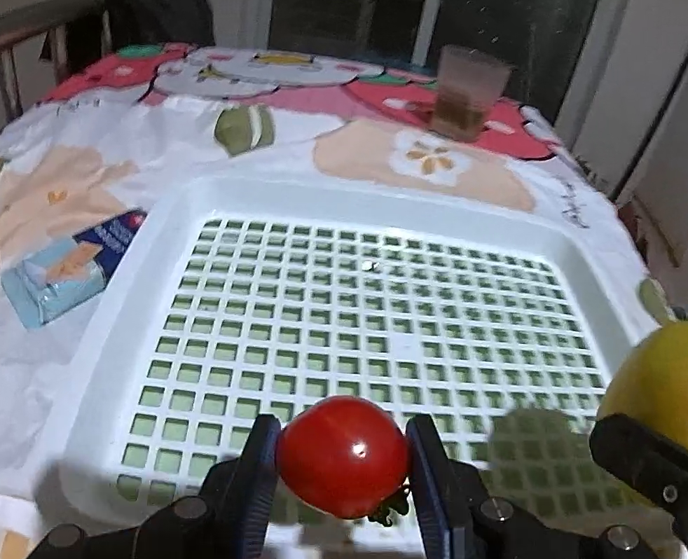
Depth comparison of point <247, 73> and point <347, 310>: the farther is point <247, 73>.
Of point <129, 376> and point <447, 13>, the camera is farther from point <447, 13>.
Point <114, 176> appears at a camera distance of 12 in.
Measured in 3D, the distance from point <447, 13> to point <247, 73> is 58 in.
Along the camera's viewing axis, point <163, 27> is 27 in out.
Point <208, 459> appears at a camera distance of 7 in.
